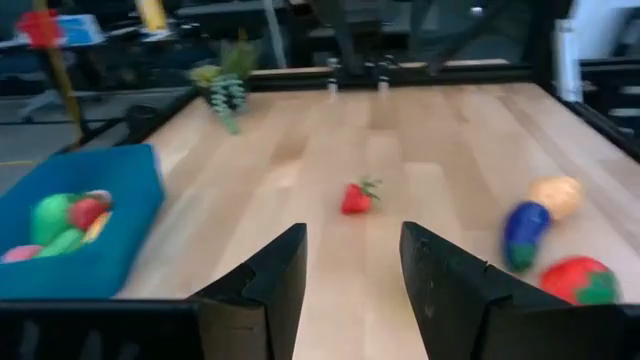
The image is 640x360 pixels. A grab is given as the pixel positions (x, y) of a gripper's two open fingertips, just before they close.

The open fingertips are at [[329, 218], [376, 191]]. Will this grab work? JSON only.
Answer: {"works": true}

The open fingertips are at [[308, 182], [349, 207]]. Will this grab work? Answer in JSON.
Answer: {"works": false, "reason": "finger_hits_object"}

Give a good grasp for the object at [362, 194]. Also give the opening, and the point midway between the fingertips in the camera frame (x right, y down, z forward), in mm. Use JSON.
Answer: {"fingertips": [[332, 206], [381, 205]], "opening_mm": 54, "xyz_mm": [37, 25, 355]}

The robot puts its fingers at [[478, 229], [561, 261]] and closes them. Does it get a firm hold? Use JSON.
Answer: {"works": true}

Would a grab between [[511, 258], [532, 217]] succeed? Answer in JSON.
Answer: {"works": false, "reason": "slips"}

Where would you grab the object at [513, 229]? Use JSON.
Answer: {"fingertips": [[488, 230], [552, 254]]}

